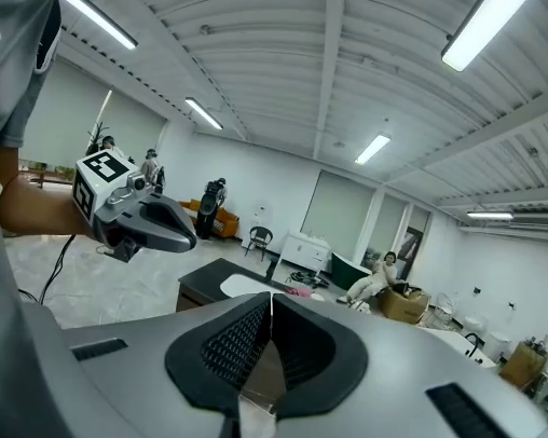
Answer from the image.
Which one is farther, camera-wise: the point at (141, 230) or the point at (154, 274)?
the point at (154, 274)

Which has the larger distance to the camera, the point at (224, 146) or the point at (264, 270)?
the point at (224, 146)

What's the range from the camera to the point at (158, 137), in m?
3.55 m

Along the viewing direction, how far away is the point at (181, 158), in m?
4.43 m

Find the depth of the point at (370, 237). Measure in m.
3.90 m

